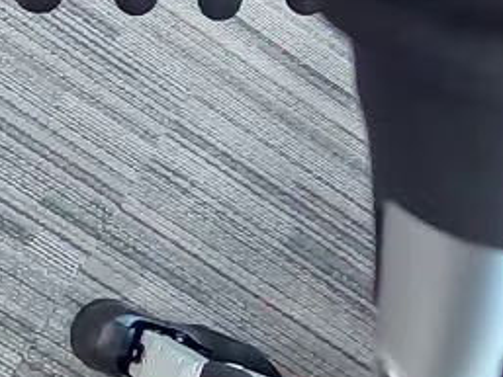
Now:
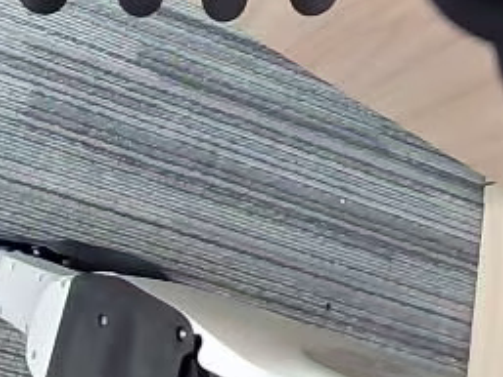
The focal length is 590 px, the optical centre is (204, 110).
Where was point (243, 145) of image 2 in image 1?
hidden
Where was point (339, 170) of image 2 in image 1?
out of view
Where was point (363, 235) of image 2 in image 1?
out of view
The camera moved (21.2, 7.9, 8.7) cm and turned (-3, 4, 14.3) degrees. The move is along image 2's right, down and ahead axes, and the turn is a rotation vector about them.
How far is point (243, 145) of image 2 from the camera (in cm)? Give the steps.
In image 1: hidden, so can't triangulate
Estimated depth ≈ 52.9 cm
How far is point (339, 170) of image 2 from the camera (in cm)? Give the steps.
In image 1: out of view, so can't triangulate
Estimated depth ≈ 54.7 cm
